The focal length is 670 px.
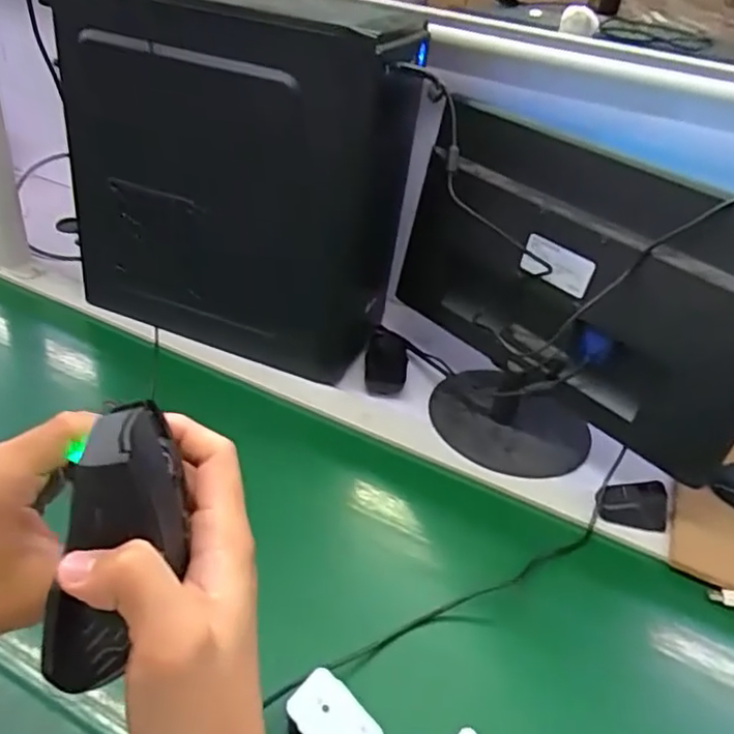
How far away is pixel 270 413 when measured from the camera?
0.803 meters

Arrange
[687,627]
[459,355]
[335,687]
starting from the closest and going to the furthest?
1. [335,687]
2. [687,627]
3. [459,355]

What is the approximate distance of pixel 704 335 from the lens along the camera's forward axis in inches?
24.94

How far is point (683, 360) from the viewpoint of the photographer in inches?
26.04

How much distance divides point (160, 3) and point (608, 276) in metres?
0.521

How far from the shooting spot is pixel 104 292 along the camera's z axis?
90.7cm

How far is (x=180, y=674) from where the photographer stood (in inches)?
8.74

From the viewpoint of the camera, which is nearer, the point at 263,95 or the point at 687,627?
the point at 687,627

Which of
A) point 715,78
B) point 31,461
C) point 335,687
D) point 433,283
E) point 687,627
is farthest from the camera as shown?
point 433,283

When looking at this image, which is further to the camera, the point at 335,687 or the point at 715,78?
the point at 715,78

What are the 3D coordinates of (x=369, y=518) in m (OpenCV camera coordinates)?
(0.002, 0.156, 0.698)

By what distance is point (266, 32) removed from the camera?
0.637m

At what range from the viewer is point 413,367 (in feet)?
2.885

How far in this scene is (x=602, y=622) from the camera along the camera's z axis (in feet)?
1.990

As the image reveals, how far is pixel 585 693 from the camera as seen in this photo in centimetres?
55.9

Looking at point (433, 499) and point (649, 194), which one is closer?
point (649, 194)

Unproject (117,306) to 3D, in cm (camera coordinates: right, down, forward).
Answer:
(-34.0, -8.2, 90.5)

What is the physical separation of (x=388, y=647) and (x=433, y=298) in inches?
16.56

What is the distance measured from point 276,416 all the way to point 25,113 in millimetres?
696

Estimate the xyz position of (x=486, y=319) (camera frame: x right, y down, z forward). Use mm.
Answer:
(141, -57, 799)

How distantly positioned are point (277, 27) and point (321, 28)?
0.043 m

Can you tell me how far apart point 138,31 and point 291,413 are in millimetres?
446

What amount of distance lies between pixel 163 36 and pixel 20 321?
46.0 cm
